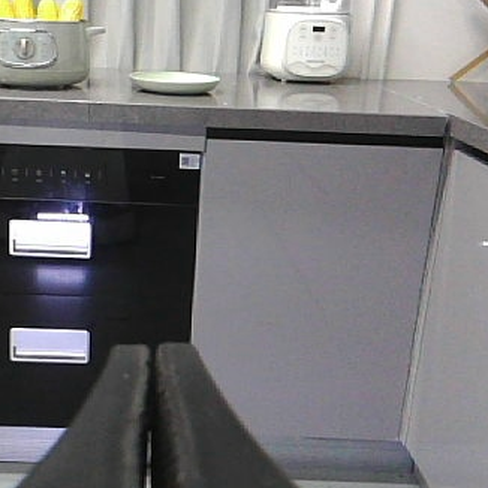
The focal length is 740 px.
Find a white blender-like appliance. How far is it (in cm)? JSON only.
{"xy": [307, 15], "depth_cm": 178.2}
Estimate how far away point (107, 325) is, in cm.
155.7
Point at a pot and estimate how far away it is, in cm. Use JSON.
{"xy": [17, 53], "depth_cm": 146.4}
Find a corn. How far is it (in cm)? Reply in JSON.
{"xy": [0, 8], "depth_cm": 159.5}
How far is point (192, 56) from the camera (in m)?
2.024
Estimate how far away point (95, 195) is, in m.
1.471
